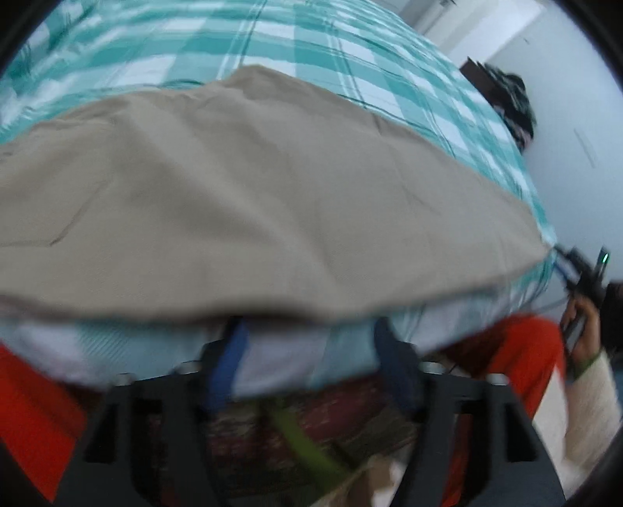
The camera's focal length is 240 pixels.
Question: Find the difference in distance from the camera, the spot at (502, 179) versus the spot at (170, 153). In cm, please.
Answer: 24.1 cm

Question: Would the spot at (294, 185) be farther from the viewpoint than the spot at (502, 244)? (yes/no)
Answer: No

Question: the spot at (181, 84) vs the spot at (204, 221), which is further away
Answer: The spot at (181, 84)

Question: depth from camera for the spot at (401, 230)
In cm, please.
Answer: 18.8 cm

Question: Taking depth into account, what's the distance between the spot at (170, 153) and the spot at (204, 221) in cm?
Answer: 7.5 cm

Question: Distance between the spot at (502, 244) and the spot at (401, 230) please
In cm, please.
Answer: 19.4 cm

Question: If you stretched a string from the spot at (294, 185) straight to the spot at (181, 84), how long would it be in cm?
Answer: 19.5 cm

